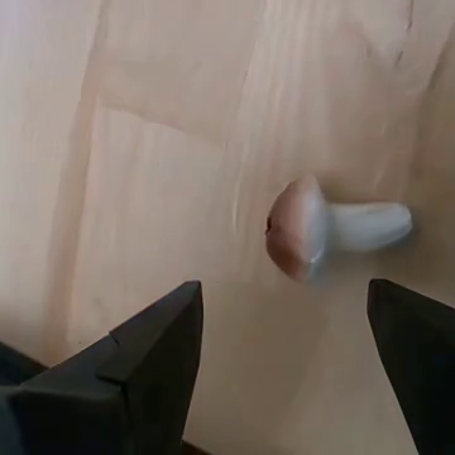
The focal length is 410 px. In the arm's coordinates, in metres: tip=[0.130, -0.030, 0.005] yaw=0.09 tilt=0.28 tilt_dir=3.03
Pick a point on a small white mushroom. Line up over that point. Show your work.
Small white mushroom: pixel (325, 233)
Going straight down, the gripper lands at: (296, 273)
Gap right in the picture ≈ 0.010 m
Gap up in the picture ≈ 0.018 m
Picture right, in the arm's axes = (cos(yaw), sin(yaw)) = (cos(0.09), sin(0.09)) = (0.996, 0.090)
Picture up, in the arm's axes = (-sin(yaw), cos(yaw)) = (-0.090, 0.996)
Move = gap right × picture right + gap up × picture up = 0.010 × (0.996, 0.090) + 0.018 × (-0.090, 0.996) = (0.008, 0.019) m
Target = tip + move = (0.130, -0.030) + (0.008, 0.019) = (0.138, -0.011) m
Distance to move = √(0.008² + 0.019²) = 0.021 m
Already lined up (within 0.02 m)? 0.021 ≥ 0.02, so no
